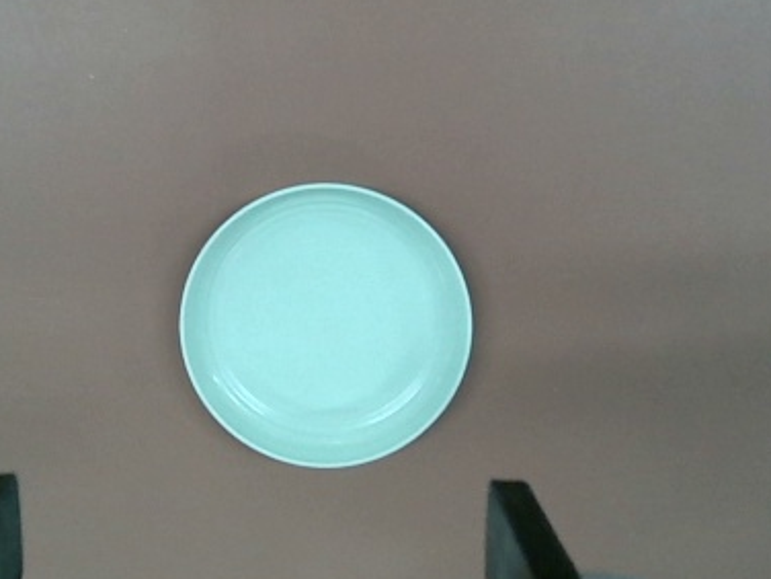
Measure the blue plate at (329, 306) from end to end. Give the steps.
Actual span ≈ 19.7 cm
Endpoints: (181, 326), (470, 326)
Apparent span = 470 - 181 = 289 px
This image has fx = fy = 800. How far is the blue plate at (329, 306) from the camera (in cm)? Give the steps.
Depth = focal length · actual span / apparent span = 800 · 19.7 / 289 = 54.5 cm
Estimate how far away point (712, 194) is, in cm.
53.7
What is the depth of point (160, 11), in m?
0.54
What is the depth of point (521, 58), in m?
0.53
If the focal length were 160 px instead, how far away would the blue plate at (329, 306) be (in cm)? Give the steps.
Depth = focal length · actual span / apparent span = 160 · 19.7 / 289 = 10.9 cm
